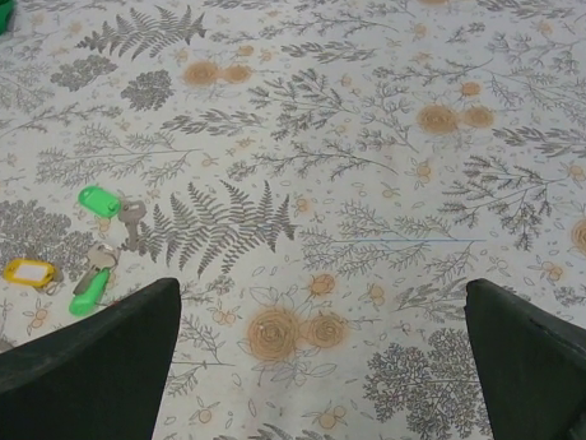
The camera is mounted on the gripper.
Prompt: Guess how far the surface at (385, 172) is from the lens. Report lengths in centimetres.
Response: roughly 45.8 cm

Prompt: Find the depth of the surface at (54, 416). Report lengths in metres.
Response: roughly 0.083 m

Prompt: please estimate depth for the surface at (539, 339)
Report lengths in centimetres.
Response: roughly 9.5 cm

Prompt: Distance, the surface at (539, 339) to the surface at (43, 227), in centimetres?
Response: roughly 46.4 cm

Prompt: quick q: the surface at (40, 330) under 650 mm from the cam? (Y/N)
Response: Y

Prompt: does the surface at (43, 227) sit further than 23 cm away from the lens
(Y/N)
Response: Y

